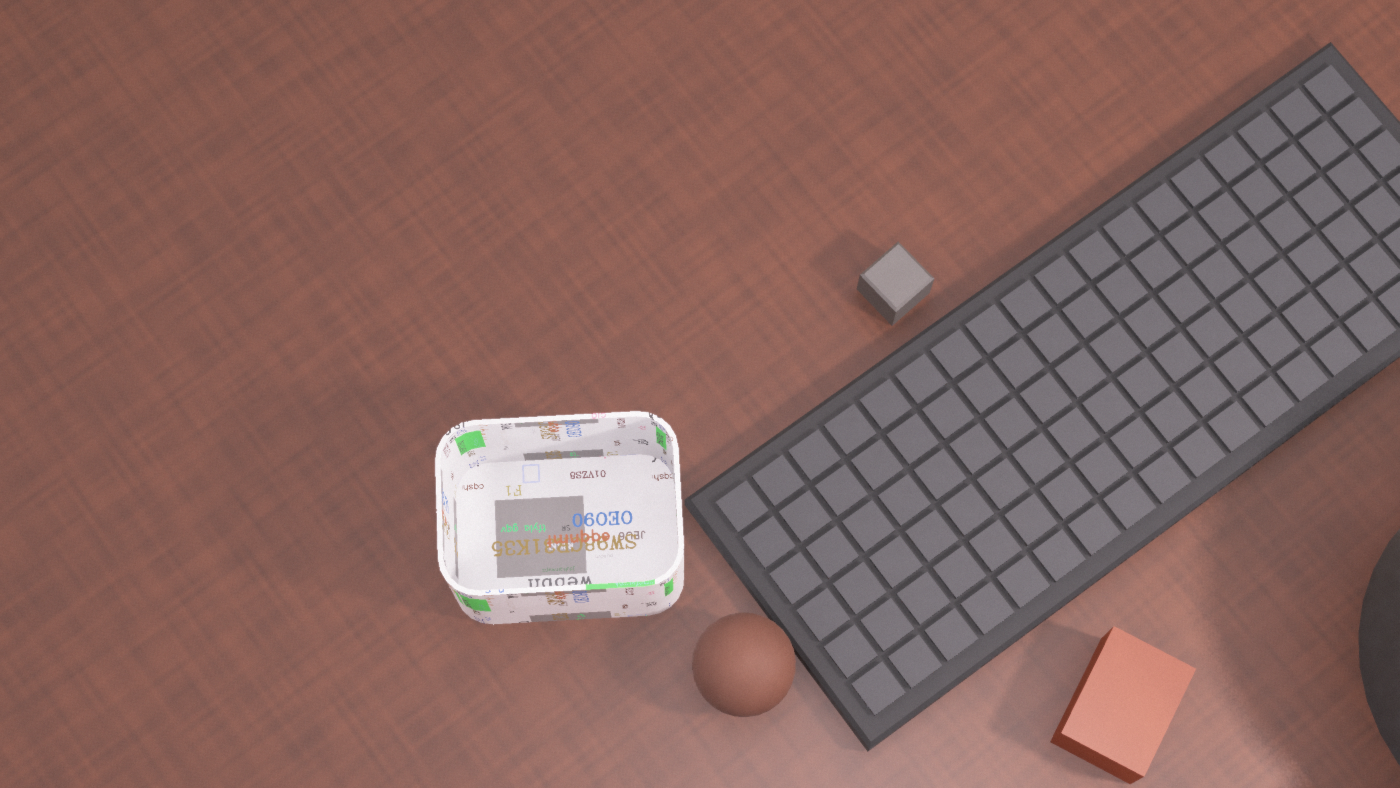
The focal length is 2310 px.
Operator: Can you measure the block near (1123, 705) to the ball near (743, 664)? A rough figure will do.
Robot: about 16 centimetres
Operator: Could you estimate how far the keyboard near (1076, 401) is from the camera? A rough figure will do.
Robot: about 99 centimetres
Operator: Depth estimate for pixel (1301, 232), please. A rough figure will do.
Robot: about 100 centimetres
Operator: What's the range from the camera to the cube near (895, 283)? A rough figure will do.
Robot: about 99 centimetres
Operator: Q: distance between pixel (1301, 232) and the keyboard near (1076, 401)? A rough figure will do.
Robot: about 13 centimetres
